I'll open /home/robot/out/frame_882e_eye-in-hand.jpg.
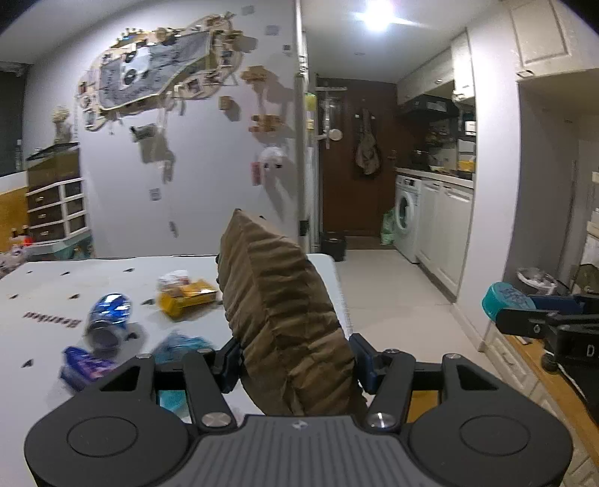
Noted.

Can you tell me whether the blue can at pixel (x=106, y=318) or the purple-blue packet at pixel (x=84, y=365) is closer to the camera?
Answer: purple-blue packet
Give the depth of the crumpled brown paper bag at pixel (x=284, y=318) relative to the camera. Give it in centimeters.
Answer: 10.6
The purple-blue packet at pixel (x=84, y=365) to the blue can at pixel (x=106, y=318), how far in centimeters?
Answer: 9.4
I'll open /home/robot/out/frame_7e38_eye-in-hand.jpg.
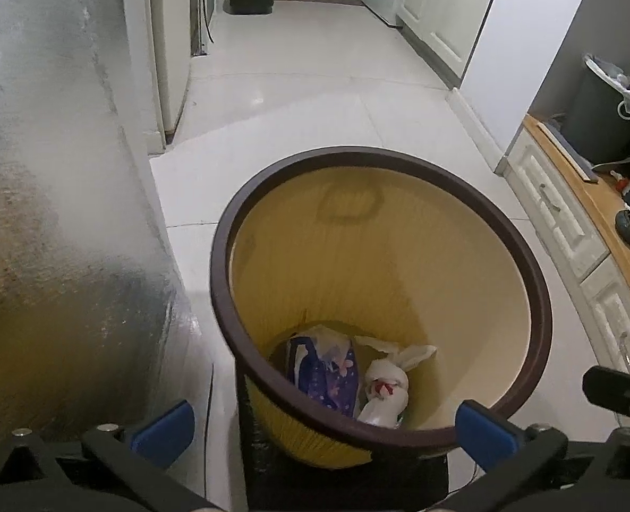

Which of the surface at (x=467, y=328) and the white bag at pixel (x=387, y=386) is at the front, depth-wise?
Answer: surface at (x=467, y=328)
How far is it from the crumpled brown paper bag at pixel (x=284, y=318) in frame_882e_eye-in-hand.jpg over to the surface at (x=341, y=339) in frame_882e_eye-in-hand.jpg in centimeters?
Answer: 2.7
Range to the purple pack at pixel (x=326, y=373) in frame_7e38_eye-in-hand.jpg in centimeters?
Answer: 39.6
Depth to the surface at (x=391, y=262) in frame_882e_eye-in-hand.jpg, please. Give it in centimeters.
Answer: 268.1
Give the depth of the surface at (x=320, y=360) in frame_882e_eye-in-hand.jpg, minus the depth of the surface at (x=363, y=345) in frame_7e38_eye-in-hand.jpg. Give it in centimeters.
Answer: -37.3
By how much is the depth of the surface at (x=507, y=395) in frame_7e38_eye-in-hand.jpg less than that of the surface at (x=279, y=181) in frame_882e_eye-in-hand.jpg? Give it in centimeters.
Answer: 90.9
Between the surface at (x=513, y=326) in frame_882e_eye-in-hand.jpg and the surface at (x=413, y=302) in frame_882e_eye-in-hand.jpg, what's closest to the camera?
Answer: surface at (x=513, y=326) in frame_882e_eye-in-hand.jpg
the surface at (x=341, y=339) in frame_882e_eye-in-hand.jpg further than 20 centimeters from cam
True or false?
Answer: False
